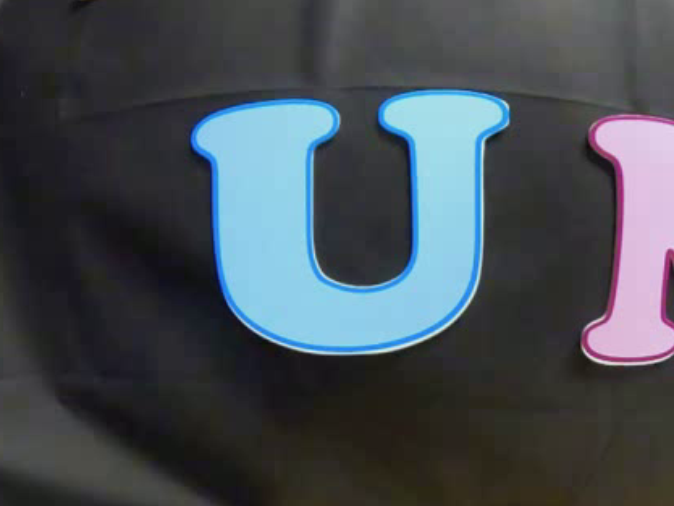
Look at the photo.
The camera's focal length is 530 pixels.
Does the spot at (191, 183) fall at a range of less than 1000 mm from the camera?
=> Yes.
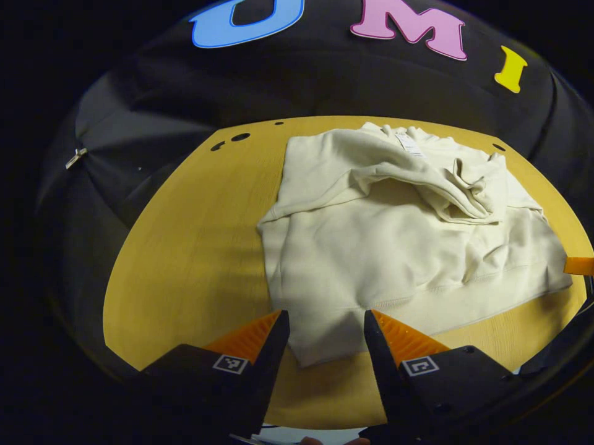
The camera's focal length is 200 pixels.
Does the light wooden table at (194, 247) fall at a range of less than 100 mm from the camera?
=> No.
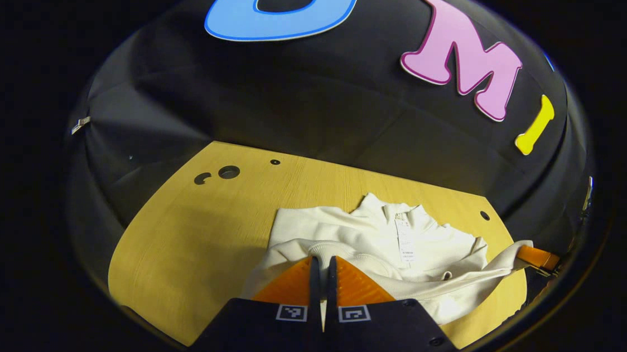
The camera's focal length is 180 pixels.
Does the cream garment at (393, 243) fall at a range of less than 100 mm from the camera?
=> No.
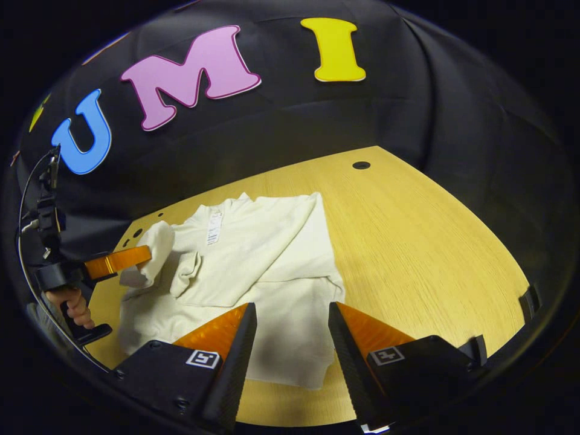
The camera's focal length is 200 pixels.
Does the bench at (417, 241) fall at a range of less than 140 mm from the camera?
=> No.
